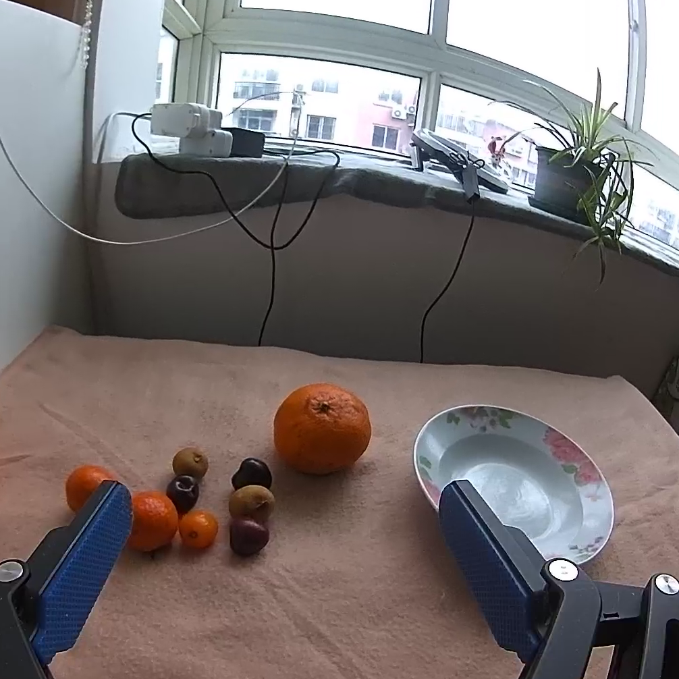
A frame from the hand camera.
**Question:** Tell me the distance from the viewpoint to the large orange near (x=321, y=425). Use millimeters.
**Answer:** 285

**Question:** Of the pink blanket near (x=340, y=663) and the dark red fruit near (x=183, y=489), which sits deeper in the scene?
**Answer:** dark red fruit

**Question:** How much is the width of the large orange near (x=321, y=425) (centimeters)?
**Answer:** 7.1

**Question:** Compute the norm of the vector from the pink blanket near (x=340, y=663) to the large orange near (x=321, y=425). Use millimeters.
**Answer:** 158

